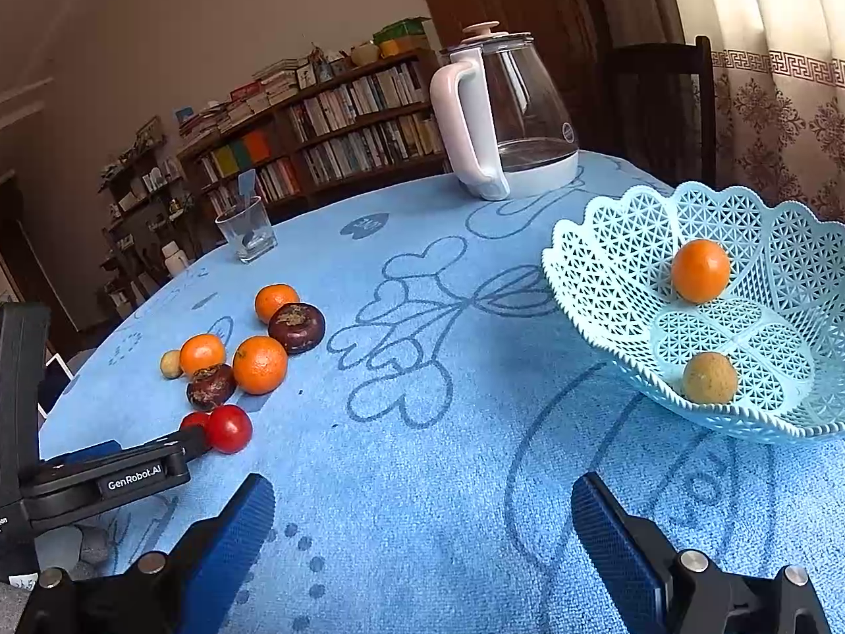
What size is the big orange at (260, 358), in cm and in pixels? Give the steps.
Actual size ≈ 3.9 cm
Opposite edges: (260, 335), (260, 394)
Size in pixels = 394 - 335 = 59 px
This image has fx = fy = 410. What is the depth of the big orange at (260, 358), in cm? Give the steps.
Distance from the camera = focal length · actual size / size in pixels = 410 · 3.9 / 59 = 27.1 cm
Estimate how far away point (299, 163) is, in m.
1.91
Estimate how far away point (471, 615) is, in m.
0.12
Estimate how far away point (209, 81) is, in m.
1.74
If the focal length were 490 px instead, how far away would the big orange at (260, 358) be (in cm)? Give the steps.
Distance from the camera = focal length · actual size / size in pixels = 490 · 3.9 / 59 = 32.4 cm
